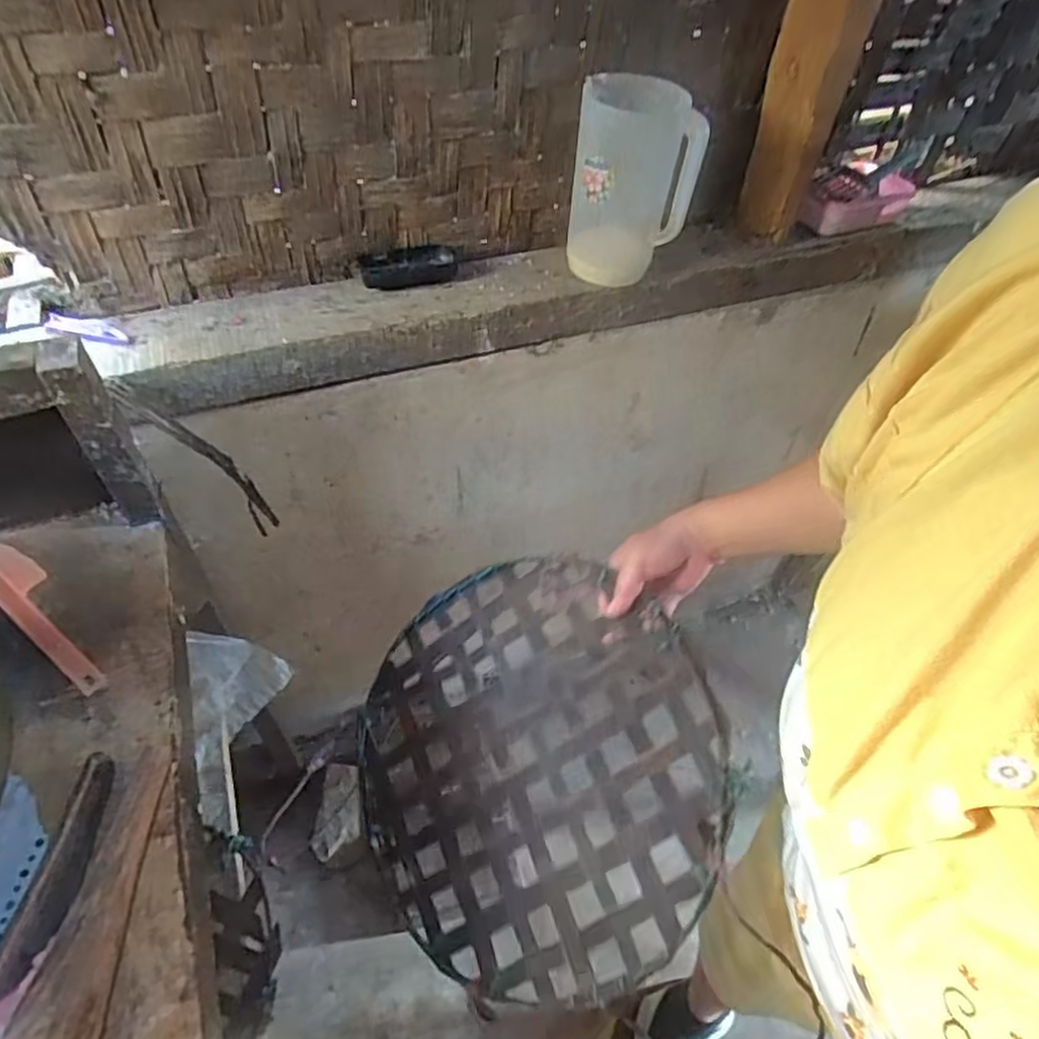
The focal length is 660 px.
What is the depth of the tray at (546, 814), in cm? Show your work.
Opposite edges: (546, 555), (546, 1007)
Real size ≈ 40.1 cm
Size in the image = 1007 − 555 = 452 px
Depth = focal length × real size ÷ size in the image = 660 × 40.1 ÷ 452 = 58.6 cm
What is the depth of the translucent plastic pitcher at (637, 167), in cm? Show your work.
Opposite edges: (649, 75), (627, 287)
Real size ≈ 22.9 cm
Size in the image = √((649 − 627)² + (287 − 75)²) = 213 px
Depth = focal length × real size ÷ size in the image = 660 × 22.9 ÷ 213 = 71.0 cm
